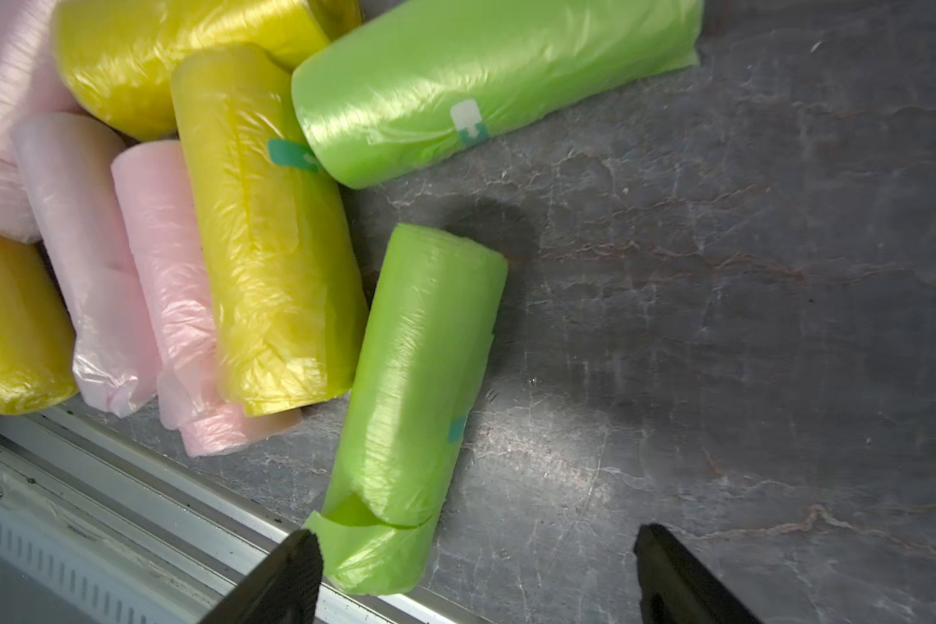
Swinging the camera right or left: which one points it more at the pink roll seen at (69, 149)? left
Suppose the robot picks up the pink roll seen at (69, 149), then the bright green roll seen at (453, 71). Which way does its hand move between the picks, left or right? right
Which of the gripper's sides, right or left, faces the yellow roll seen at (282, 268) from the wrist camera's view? left
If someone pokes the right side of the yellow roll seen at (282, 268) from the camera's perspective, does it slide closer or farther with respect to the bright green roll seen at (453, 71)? farther
